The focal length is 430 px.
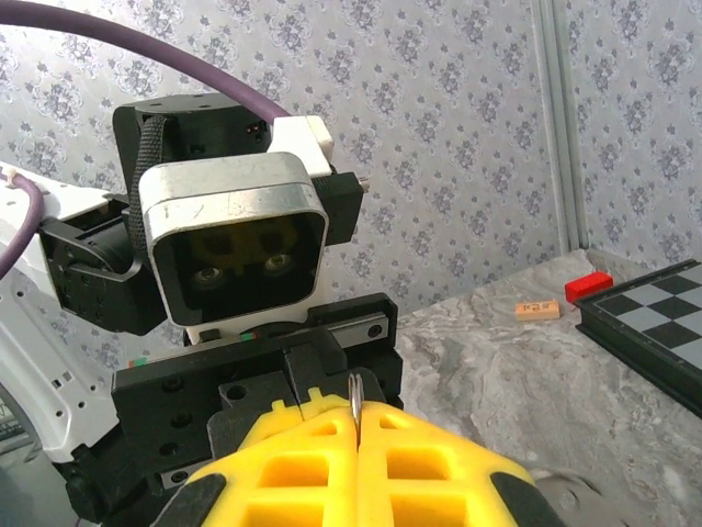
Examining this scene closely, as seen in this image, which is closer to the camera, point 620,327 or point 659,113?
point 620,327

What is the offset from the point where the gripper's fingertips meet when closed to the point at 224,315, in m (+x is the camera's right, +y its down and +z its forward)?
(-0.038, -0.020, 0.031)

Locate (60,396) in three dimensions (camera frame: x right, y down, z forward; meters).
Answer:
(-0.269, 0.122, 0.391)

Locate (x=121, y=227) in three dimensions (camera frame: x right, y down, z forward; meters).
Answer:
(-0.135, -0.021, 0.248)

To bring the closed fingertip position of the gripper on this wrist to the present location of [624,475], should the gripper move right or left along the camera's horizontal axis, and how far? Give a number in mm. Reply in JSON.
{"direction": "right", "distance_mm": 243}

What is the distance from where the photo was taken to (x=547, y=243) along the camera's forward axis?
843 millimetres

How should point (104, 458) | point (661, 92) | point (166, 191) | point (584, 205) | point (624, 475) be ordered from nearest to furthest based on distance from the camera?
point (166, 191), point (624, 475), point (104, 458), point (661, 92), point (584, 205)

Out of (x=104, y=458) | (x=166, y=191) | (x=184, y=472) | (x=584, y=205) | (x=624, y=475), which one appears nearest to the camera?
(x=166, y=191)

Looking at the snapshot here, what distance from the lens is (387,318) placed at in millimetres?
168

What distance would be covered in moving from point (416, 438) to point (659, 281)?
62.5 cm

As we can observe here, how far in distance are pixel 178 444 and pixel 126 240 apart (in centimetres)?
14.0

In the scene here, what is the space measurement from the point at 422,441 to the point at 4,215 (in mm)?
296

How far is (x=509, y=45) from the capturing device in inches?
28.09

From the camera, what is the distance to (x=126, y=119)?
18.9 centimetres

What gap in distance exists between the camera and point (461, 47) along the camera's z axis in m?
0.700

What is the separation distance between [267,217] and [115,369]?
76.5cm

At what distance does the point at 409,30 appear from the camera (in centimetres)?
67.5

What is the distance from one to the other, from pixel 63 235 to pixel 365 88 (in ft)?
1.830

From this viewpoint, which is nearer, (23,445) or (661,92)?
(661,92)

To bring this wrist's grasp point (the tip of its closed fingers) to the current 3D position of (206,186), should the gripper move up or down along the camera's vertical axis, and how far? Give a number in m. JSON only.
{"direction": "up", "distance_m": 0.053}

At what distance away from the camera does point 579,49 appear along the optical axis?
684 millimetres

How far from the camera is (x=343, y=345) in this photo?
0.163 metres

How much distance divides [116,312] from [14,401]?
258 millimetres

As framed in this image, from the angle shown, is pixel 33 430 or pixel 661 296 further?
pixel 661 296

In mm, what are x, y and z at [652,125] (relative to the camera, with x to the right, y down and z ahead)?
(428, -198, 606)

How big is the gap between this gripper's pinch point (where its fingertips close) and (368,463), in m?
0.027

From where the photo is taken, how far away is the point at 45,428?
38.8 centimetres
